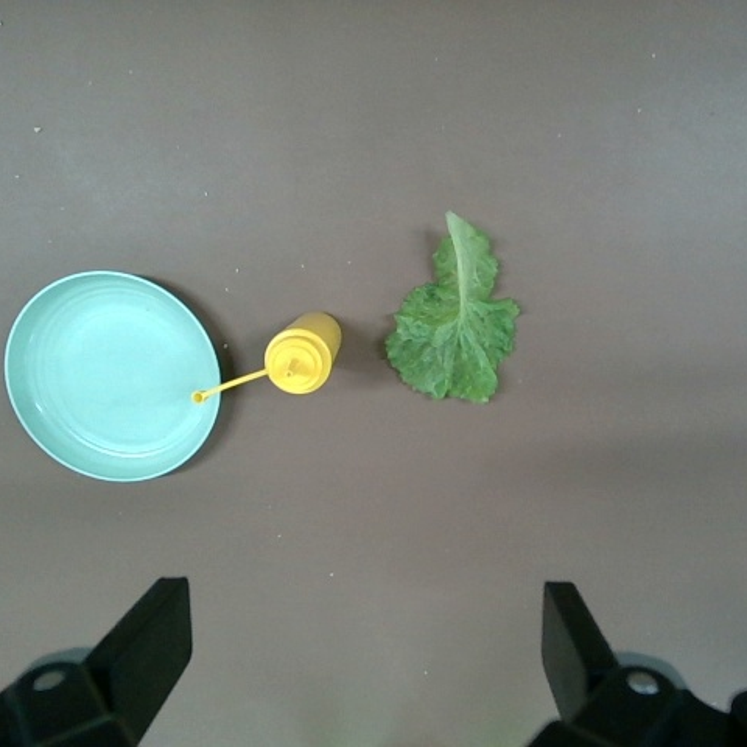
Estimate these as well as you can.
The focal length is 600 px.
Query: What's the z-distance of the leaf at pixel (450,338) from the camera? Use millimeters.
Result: That's 549 mm.
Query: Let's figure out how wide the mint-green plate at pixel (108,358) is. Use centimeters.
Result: The mint-green plate at pixel (108,358): about 19.6 cm.
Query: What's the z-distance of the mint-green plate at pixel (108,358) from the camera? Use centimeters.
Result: It's about 56.7 cm away.
